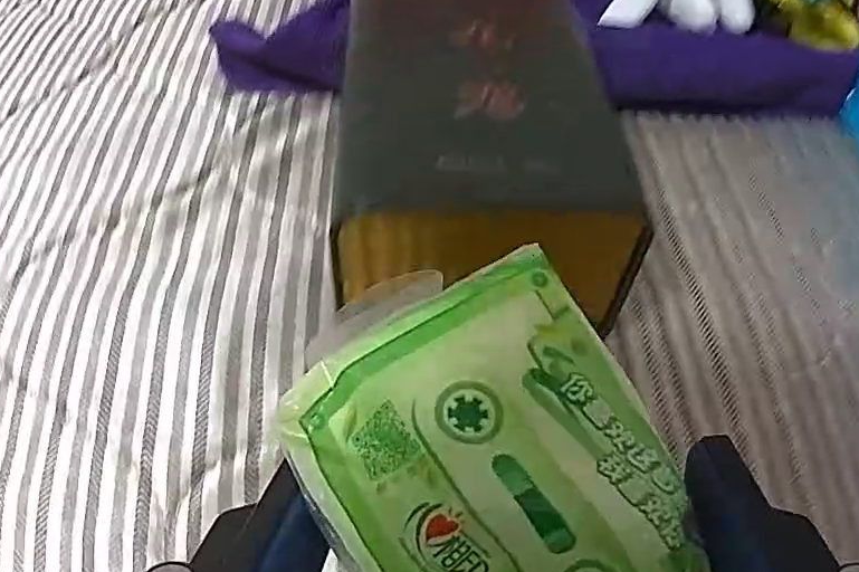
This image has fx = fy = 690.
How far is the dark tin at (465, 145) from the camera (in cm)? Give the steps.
Physical size ≈ 7.7 cm
Edges: (336, 134), (633, 161)
Size in the image = √((633 - 336)² + (161 - 134)²) = 298 px
Distance = focal length × physical size / size in the image = 690 × 7.7 / 298 = 17.8 cm
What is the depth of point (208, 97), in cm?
26.4
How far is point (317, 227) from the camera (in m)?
0.229
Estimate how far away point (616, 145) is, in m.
0.179
